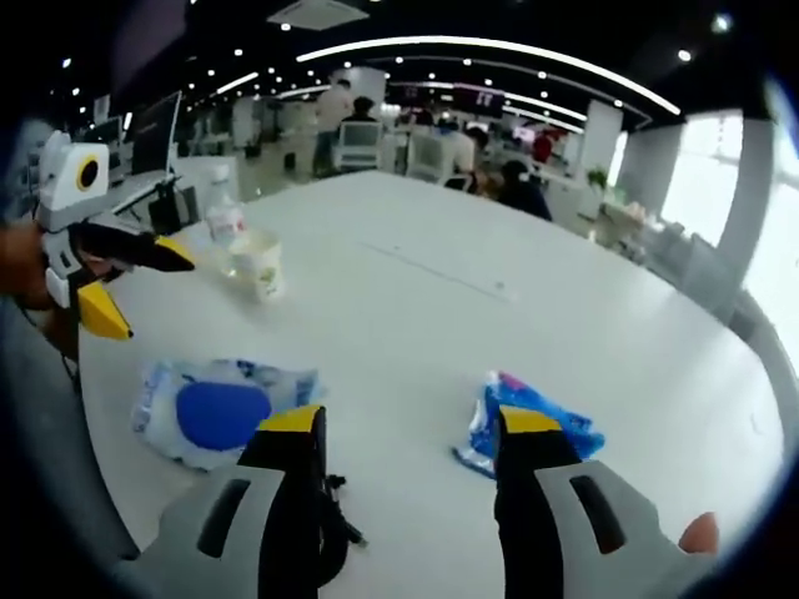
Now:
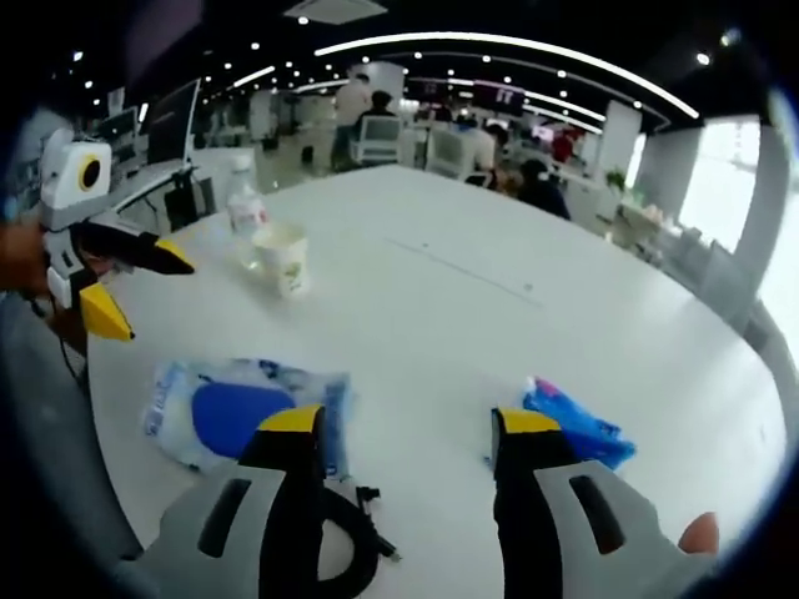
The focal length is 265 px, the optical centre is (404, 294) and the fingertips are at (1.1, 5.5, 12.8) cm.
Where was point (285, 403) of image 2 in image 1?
[261, 399]
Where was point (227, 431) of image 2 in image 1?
[211, 426]
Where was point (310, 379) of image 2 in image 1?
[282, 376]
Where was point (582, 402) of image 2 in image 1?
[552, 396]
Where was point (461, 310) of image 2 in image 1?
[432, 310]
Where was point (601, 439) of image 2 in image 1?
[571, 432]
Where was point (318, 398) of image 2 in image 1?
[291, 393]
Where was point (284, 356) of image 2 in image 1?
[260, 356]
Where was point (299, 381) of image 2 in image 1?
[272, 378]
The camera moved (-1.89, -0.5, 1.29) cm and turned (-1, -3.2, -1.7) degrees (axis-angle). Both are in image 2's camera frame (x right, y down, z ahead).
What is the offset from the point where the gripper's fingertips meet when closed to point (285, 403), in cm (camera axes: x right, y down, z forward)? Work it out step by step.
Same point in image 1: (261, 399)
Lens distortion: too large to triangulate
Depth by eye ≈ 19.9 cm
Right of the camera ≈ -10.3 cm
Down from the camera ≈ 9.5 cm
Offset = (right, down, depth) - fingertips = (-10.3, 9.5, 19.9) - (1.1, 5.5, 12.8) = (-11.4, 4.0, 7.1) cm
Between the fingers? no
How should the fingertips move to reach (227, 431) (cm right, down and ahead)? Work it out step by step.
Same point in image 1: (211, 426)
Lens distortion: too large to triangulate
Depth by eye ≈ 16.3 cm
Right of the camera ≈ -14.7 cm
Down from the camera ≈ 11.4 cm
Offset = (right, down, depth) - fingertips = (-14.7, 11.4, 16.3) - (1.1, 5.5, 12.8) = (-15.8, 5.9, 3.5) cm
Between the fingers? no
